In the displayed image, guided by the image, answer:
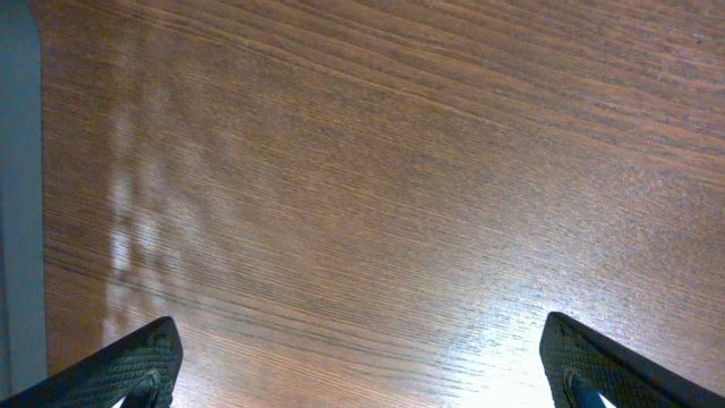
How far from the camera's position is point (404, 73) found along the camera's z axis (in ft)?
0.59

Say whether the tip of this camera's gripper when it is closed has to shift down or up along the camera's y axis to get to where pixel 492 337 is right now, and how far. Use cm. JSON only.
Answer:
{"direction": "down", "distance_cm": 4.4}

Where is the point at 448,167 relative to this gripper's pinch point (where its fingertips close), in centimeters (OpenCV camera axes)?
(4.5, -5.3, 9.5)

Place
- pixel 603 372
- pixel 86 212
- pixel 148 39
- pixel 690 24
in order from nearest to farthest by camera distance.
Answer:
pixel 603 372 < pixel 690 24 < pixel 148 39 < pixel 86 212

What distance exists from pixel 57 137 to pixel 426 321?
243 millimetres

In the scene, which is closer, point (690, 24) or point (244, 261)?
point (690, 24)

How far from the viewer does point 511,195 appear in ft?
0.62

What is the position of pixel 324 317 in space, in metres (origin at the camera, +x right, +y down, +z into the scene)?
(-0.024, 0.070, 0.227)

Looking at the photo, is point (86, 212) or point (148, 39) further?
point (86, 212)

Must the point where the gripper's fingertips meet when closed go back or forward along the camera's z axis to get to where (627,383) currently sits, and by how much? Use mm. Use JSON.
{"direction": "back", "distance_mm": 29}

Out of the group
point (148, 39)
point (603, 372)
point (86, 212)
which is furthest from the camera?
point (86, 212)

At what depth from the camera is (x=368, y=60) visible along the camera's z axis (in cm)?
18.0

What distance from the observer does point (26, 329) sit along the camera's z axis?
0.784 ft

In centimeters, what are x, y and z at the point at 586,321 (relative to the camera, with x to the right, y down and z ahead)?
(12.6, 6.6, 20.6)

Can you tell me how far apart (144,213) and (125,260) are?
0.04m

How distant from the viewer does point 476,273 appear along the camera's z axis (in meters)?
0.21

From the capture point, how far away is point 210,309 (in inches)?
9.32

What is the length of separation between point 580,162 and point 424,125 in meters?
0.08

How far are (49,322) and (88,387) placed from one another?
265mm

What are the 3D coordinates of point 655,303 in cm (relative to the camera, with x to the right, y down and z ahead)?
(15.9, 5.3, 19.8)

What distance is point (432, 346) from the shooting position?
0.733ft

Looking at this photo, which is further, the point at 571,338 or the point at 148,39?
the point at 148,39

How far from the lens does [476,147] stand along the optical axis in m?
0.19

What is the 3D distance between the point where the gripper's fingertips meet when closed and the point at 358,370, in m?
0.16

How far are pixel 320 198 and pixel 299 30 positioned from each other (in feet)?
0.28

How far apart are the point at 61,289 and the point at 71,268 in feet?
0.07

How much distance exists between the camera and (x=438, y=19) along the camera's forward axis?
6.74 inches
